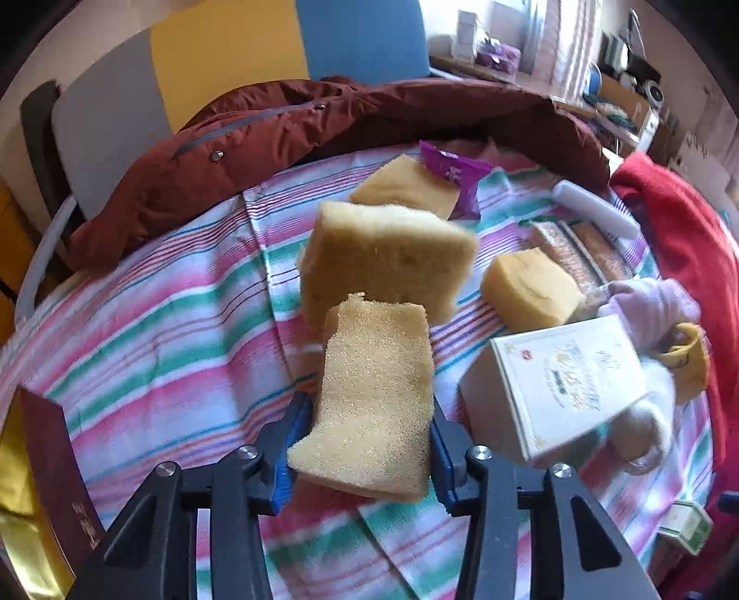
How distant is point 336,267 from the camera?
0.410 ft

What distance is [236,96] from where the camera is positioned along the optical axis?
0.899 feet

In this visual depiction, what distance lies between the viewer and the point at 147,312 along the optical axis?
19.3cm

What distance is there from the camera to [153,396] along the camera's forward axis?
0.159m

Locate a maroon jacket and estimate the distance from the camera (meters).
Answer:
(287, 134), 0.235 meters

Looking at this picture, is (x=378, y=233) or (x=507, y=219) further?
(x=507, y=219)

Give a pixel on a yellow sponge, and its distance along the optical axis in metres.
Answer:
[374,397], 0.100 metres

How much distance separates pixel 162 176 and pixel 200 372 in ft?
0.566

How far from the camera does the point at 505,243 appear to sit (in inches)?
8.36

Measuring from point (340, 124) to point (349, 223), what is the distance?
213 millimetres

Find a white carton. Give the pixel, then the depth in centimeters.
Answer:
[564,383], 10.9 centimeters

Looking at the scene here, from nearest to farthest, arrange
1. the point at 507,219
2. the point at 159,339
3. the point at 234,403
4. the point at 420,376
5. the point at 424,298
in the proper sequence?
the point at 420,376 < the point at 424,298 < the point at 234,403 < the point at 159,339 < the point at 507,219

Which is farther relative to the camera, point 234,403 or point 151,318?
point 151,318

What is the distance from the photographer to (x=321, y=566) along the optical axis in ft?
0.362

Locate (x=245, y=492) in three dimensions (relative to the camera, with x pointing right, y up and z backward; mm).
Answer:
(-31, -44, -60)

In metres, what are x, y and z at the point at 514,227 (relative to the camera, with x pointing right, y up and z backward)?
(0.137, 0.087, -0.222)

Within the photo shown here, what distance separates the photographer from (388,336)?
0.115 m

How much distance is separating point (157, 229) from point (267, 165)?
4.78 inches

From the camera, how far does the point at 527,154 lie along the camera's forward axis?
10.38 inches

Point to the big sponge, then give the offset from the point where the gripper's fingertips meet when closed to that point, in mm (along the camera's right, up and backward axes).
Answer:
(384, 259), offset (9, 63, 8)

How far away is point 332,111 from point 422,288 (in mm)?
240
